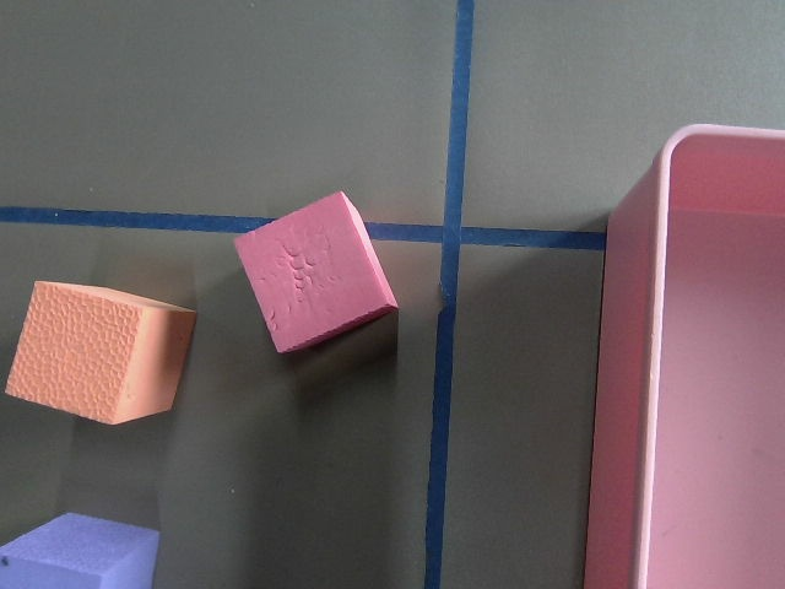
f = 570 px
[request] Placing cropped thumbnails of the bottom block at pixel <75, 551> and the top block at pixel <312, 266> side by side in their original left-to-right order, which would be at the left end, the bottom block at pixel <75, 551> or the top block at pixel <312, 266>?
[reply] the bottom block
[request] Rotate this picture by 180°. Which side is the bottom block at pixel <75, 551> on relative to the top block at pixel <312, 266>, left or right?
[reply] right
